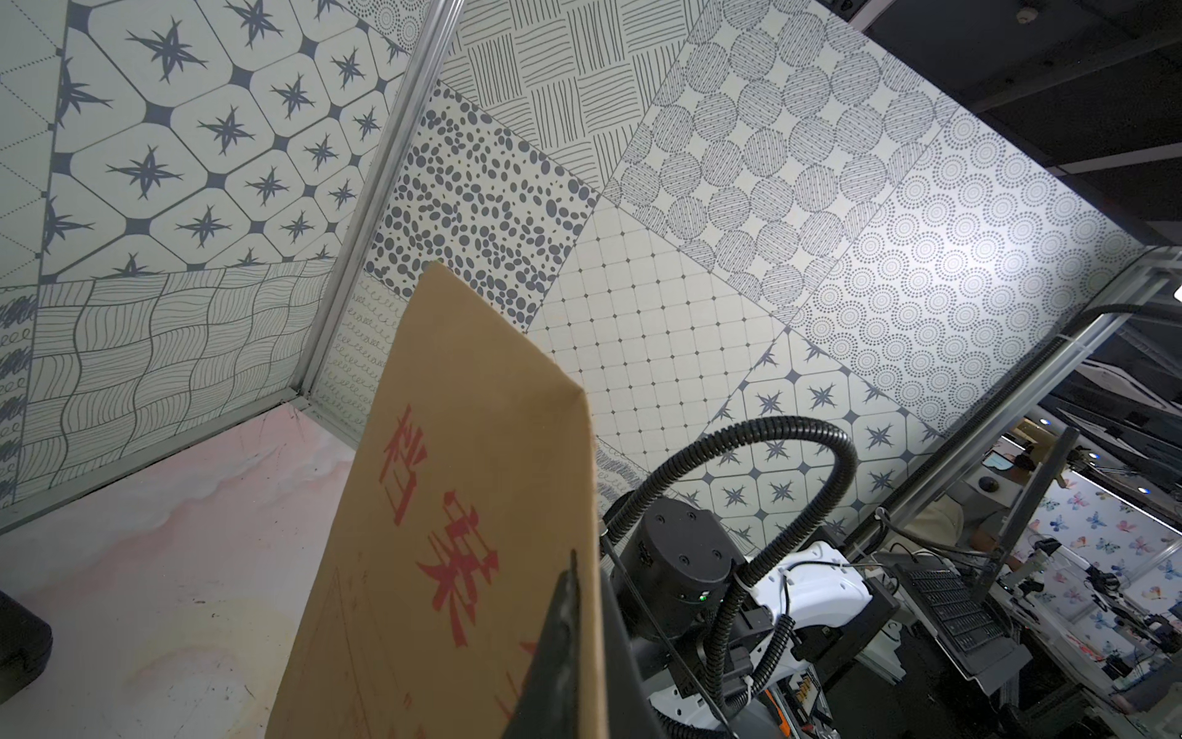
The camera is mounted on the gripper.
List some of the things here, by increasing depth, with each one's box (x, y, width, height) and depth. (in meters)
- black plastic object: [612, 497, 133, 143], 0.245 m
- black plastic object: [669, 607, 104, 93], 0.313 m
- black plastic object: [875, 552, 147, 124], 0.655 m

